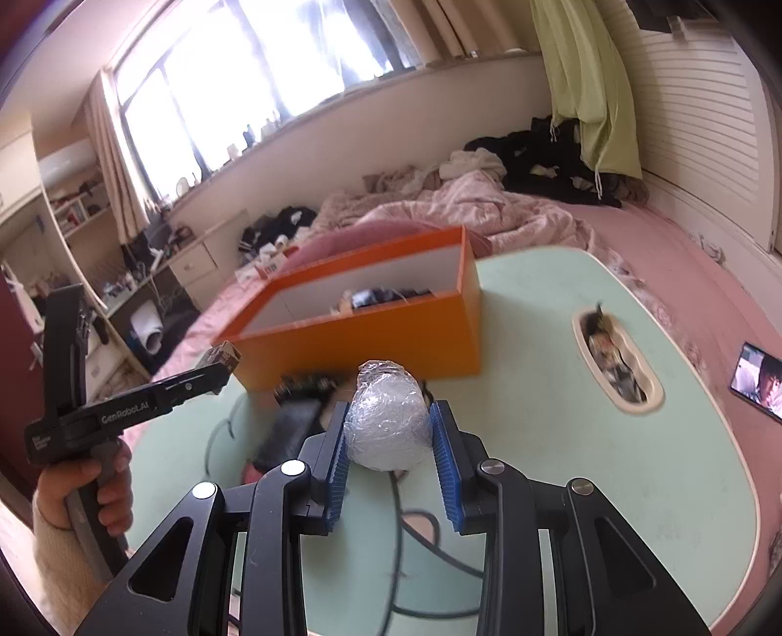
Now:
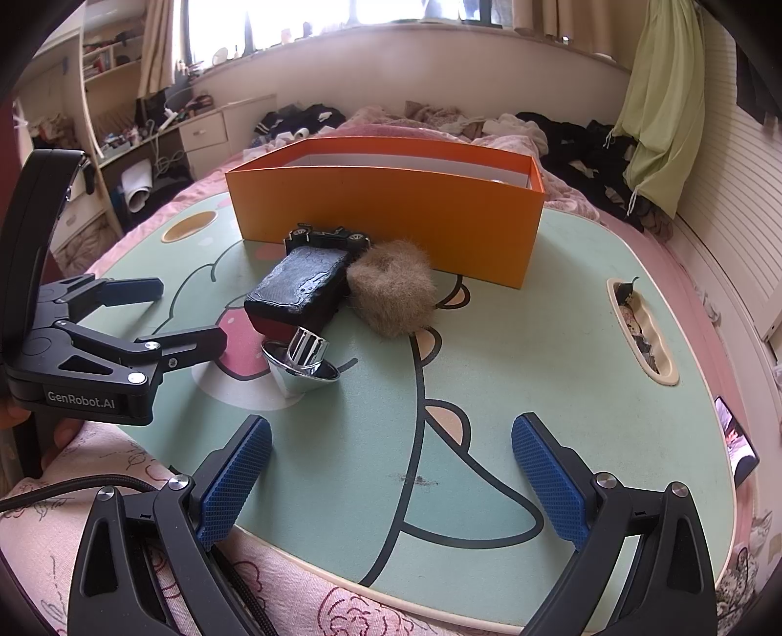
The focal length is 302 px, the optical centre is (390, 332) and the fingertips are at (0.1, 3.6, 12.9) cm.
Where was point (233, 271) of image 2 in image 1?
[246, 424]
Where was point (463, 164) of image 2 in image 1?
[408, 259]
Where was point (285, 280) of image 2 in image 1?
[276, 440]
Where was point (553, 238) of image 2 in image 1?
[513, 292]
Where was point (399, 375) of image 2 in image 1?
[380, 496]
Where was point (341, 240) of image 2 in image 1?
[314, 389]
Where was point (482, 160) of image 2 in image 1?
[424, 247]
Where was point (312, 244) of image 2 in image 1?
[293, 398]
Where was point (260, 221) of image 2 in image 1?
[253, 376]
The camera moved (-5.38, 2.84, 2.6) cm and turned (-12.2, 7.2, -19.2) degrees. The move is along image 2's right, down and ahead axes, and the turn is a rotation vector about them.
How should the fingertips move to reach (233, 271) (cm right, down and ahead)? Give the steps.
In image 1: (246, 424)
Lens distortion: too large to triangulate
Depth ≈ 20.7 cm
Right of the camera ≈ -12.1 cm
Down from the camera ≈ -4.7 cm
From the fingertips = (right, down, depth) - fingertips = (-12.1, -4.7, 20.7) - (0.1, 3.6, 12.9) = (-12.2, -8.3, 7.8) cm
Between the fingers? no
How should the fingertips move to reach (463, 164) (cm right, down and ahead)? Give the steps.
In image 1: (408, 259)
Lens distortion: too large to triangulate
Depth ≈ 24.3 cm
Right of the camera ≈ 6.7 cm
Down from the camera ≈ -15.6 cm
From the fingertips = (right, down, depth) - fingertips = (6.7, -15.6, 24.3) - (0.1, 3.6, 12.9) = (6.6, -19.2, 11.4) cm
Between the fingers? no
